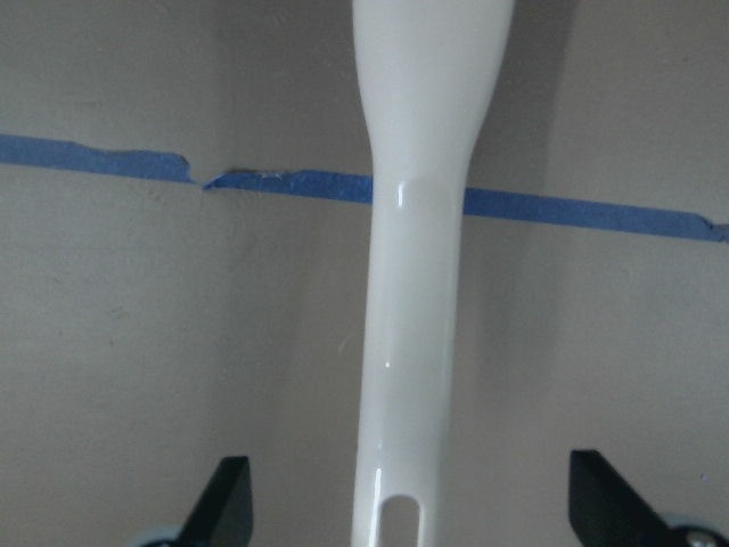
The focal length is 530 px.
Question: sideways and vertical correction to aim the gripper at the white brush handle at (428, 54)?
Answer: Move the gripper 2 millimetres to the right and 112 millimetres up.

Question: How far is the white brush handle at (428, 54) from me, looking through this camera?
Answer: 120 millimetres.

